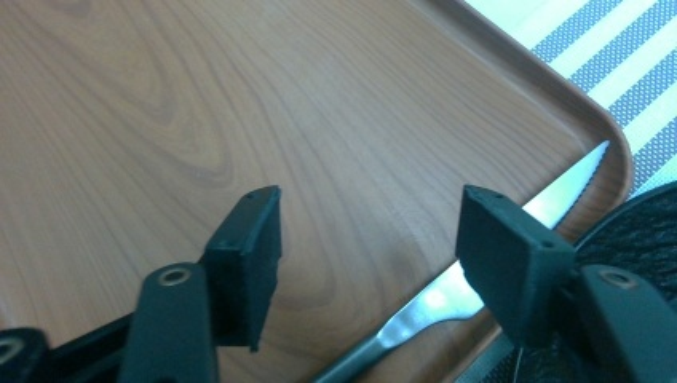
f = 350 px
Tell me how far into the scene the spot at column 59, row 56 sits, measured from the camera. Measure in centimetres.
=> 19.1 cm
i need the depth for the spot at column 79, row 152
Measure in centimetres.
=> 17.6 cm
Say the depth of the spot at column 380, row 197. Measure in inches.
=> 6.3 in
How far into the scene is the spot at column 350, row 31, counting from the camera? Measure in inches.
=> 7.1 in
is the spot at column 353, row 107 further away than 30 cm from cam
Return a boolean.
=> false
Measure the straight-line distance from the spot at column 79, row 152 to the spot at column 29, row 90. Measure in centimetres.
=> 5.1 cm
